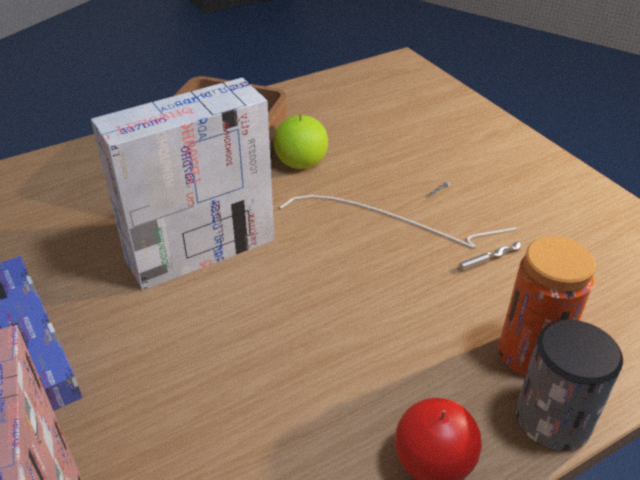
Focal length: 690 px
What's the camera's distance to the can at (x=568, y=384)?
about 596 mm
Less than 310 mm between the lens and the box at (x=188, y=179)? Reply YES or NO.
NO
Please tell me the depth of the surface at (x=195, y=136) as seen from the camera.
about 732 mm
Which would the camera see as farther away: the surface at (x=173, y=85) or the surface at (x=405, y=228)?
the surface at (x=173, y=85)
